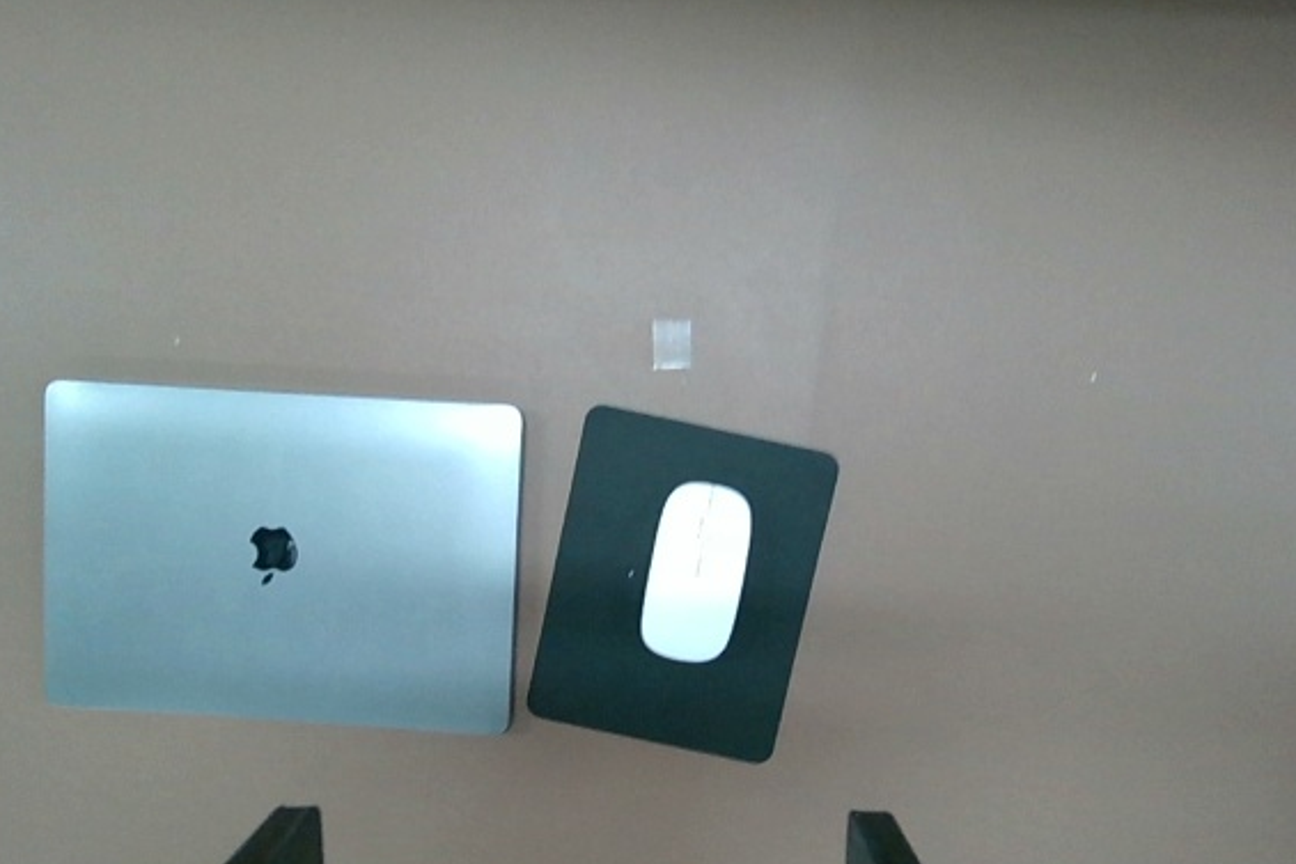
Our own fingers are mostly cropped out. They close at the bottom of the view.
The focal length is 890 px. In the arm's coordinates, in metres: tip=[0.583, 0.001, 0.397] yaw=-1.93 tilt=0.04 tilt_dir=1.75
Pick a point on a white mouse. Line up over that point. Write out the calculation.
White mouse: pixel (705, 532)
Going straight down, the gripper lands at: (647, 526)
Error right in the image ≈ 0.037 m
Error up in the image ≈ -0.005 m
Image right, in the arm's axes = (cos(yaw), sin(yaw)) = (cos(-1.93), sin(-1.93)) = (-0.352, -0.936)
Image up, in the arm's axes = (-sin(yaw), cos(yaw)) = (0.936, -0.352)
Move = error right · image right + error up · image up = 0.037 · (-0.352, -0.936) + (-0.005) · (0.936, -0.352) = (-0.018, -0.033) m
Target = tip + move = (0.583, 0.001) + (-0.018, -0.033) = (0.565, -0.032) m
Length of the move = √((-0.018)² + (-0.033)²) = 0.038 m
Lined up before moving (within 0.02 m)? 0.038 ≥ 0.02, so no
